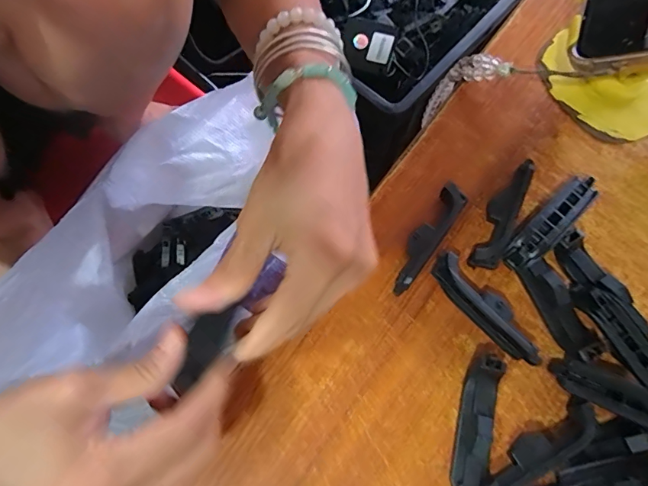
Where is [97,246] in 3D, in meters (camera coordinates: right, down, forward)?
(-0.224, 0.004, 0.410)

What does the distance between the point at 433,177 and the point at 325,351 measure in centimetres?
12.9

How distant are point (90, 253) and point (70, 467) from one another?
29.6cm

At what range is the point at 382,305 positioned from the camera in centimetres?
25.3

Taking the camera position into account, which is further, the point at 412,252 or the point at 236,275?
the point at 412,252

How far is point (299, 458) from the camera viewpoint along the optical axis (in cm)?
22.7

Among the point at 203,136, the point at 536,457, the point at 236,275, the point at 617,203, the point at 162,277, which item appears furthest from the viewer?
the point at 162,277

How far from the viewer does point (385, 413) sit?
0.236 m

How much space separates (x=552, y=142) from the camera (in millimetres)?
290

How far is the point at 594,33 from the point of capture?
248 mm

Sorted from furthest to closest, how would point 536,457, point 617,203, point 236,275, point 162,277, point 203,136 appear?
point 162,277 → point 203,136 → point 617,203 → point 536,457 → point 236,275

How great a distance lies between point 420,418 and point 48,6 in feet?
0.899

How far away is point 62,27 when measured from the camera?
20.1cm

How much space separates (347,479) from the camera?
0.225 metres

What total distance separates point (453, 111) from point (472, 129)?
0.017 m

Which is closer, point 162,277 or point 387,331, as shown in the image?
point 387,331

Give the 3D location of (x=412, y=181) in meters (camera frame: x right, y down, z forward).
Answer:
(0.056, -0.039, 0.277)

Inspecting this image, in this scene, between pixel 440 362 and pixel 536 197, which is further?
pixel 536 197

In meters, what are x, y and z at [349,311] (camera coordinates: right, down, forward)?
(0.015, 0.041, 0.251)

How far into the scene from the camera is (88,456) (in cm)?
15.6

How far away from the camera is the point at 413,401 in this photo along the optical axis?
0.782 ft

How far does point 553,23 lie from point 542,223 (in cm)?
16.2
